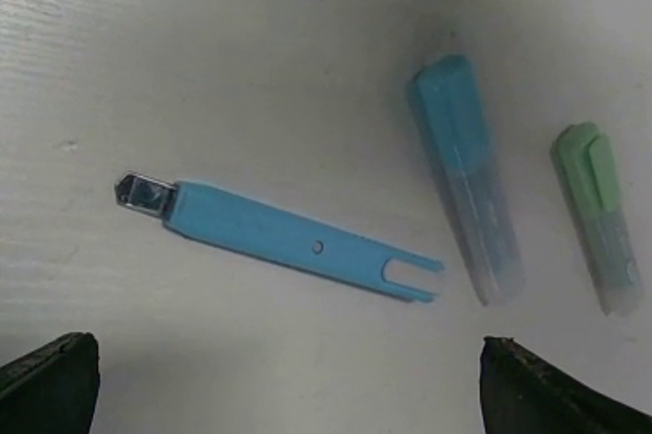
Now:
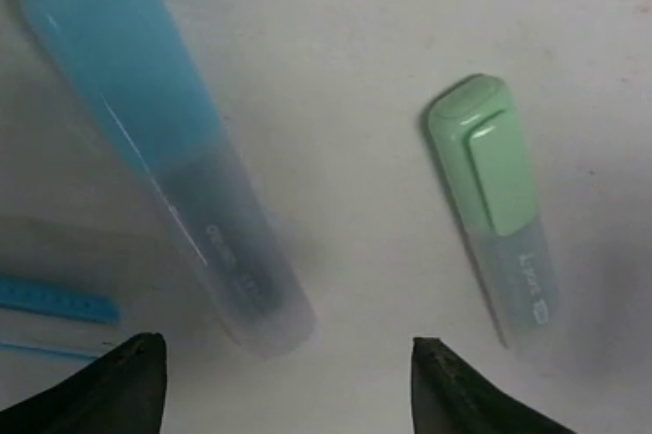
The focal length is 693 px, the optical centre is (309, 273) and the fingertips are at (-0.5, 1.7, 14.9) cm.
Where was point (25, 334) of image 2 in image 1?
[406, 279]
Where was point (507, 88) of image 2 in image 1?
[596, 126]
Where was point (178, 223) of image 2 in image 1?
[470, 203]
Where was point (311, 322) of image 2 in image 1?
[523, 275]
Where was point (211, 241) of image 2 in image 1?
[489, 212]
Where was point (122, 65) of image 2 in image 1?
[462, 111]
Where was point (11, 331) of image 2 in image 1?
[400, 276]
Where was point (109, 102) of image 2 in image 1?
[452, 133]
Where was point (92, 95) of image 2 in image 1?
[444, 130]
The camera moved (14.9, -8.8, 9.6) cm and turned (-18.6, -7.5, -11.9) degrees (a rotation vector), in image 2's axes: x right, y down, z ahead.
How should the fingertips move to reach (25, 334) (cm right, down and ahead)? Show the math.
In image 1: (406, 279)
Lens distortion: small
Without the rotation = (406, 279) rotated by (18.6, 7.5, 11.9) degrees = (529, 77)
Disparity in x = 529 - 25 = 504 px
Pixels from centre = 529 - 309 = 220 px
Depth = (focal length · move right - pixels from centre · move ahead) / disparity = (693 · 14.9 - 220 · 9.6) / 504 = (10325.7 - 2112) / 504 = 8213.7 / 504 = 16.3 cm
Right of the camera = (x - centre x) · depth / focal length = (25 - 309) · 16.3 / 693 = -6.7 cm
Down from the camera = (y - centre y) · depth / focal length = (334 - 273) · 16.3 / 693 = 1.4 cm
Offset = (right, down, depth) - fingertips = (-6.7, 1.4, 16.3) - (-0.5, 1.7, 14.9) = (-6.2, -0.3, 1.4) cm
If I closed now, would that point be between the fingertips? no
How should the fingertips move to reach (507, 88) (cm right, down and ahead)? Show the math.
In image 1: (596, 126)
Lens distortion: small
Without the rotation = (596, 126) rotated by (18.6, 7.5, 11.9) degrees = (810, -66)
Disparity in x = 810 - 507 = 303 px
Pixels from centre = 810 - 309 = 501 px
Depth = (focal length · move right - pixels from centre · move ahead) / disparity = (693 · 14.9 - 501 · 9.6) / 303 = (10325.7 - 4809.6) / 303 = 5516.1 / 303 = 18.2 cm
Right of the camera = (x - centre x) · depth / focal length = (507 - 309) · 18.2 / 693 = 5.2 cm
Down from the camera = (y - centre y) · depth / focal length = (88 - 273) · 18.2 / 693 = -4.9 cm
Offset = (right, down, depth) - fingertips = (5.2, -4.9, 18.2) - (-0.5, 1.7, 14.9) = (5.7, -6.6, 3.3) cm
If I closed now, would that point be between the fingertips? no
